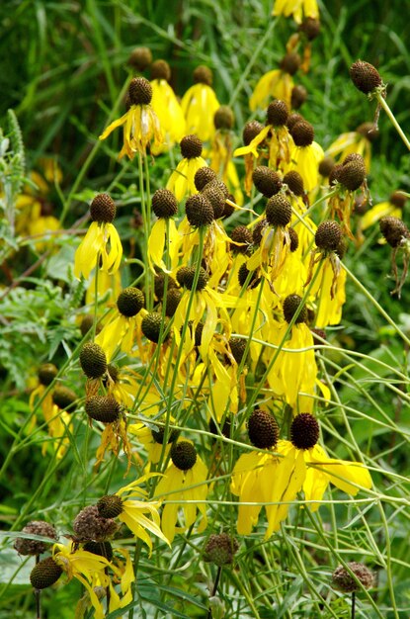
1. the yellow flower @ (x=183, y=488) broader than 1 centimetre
yes
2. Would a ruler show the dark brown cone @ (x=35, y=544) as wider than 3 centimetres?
no
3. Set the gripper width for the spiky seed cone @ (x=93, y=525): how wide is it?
about 1.8 centimetres
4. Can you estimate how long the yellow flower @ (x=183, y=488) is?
about 4.5 centimetres
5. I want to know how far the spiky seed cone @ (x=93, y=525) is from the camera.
about 65.3 centimetres
